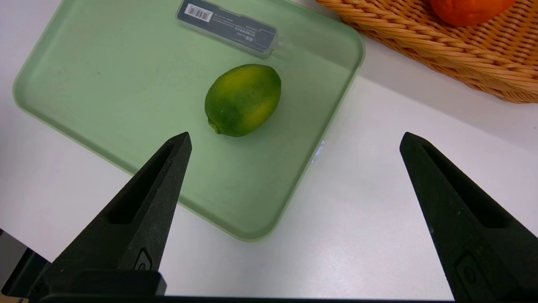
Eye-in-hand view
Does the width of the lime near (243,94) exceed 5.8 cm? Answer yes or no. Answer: yes
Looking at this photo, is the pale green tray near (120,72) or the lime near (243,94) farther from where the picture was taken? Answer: the pale green tray
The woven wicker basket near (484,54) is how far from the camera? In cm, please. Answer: 21.8 cm
